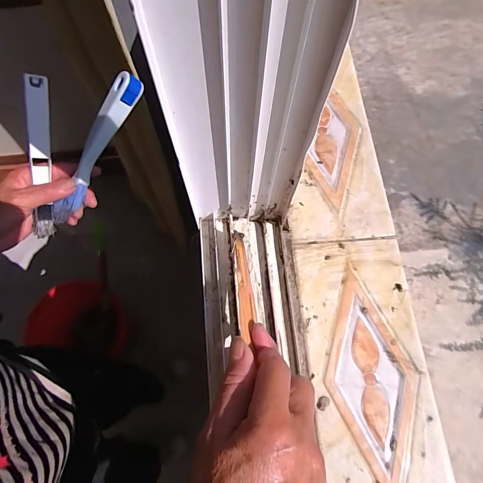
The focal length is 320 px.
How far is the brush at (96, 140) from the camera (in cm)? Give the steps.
Edges: (133, 76), (54, 224)
Physical size across the line of sight ≈ 17.4 cm
Size in pixels = √((133 - 54)² + (224 - 76)²) = 168 px
Distance from the camera = focal length × physical size / size in pixels = 320 × 17.4 / 168 = 33.1 cm
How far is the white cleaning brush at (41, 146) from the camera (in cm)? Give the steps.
Edges: (35, 75), (43, 238)
Physical size across the line of sight ≈ 16.6 cm
Size in pixels = √((43 - 35)² + (238 - 75)²) = 163 px
Distance from the camera = focal length × physical size / size in pixels = 320 × 16.6 / 163 = 32.6 cm
